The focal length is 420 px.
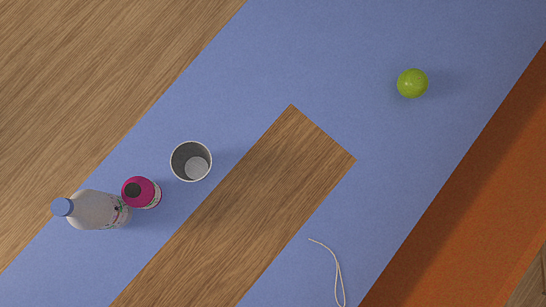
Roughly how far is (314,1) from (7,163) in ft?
4.323

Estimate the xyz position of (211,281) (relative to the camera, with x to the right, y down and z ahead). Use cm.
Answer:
(-13.9, 29.0, 95.1)

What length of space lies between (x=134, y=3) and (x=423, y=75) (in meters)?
1.282

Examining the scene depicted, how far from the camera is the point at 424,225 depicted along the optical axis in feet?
4.227

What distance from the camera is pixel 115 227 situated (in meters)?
0.903

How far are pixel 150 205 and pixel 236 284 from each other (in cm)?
26.2

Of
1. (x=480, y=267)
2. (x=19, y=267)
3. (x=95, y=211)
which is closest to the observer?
(x=95, y=211)

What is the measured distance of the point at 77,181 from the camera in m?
1.621

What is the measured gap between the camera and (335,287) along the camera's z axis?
966 millimetres

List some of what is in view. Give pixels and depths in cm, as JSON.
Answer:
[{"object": "cup", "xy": [191, 161], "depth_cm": 98.9}, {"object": "bottle", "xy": [141, 192], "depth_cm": 85.2}]

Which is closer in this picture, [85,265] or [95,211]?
[95,211]

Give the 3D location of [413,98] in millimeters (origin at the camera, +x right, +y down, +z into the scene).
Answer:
(343, -135, 1027)

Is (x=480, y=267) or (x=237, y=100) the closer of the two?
(x=480, y=267)

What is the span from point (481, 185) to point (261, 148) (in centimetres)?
61.2

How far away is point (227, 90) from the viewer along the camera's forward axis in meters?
1.028

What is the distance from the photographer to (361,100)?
1.049m

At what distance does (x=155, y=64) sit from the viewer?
1721mm

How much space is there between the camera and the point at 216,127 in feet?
3.318
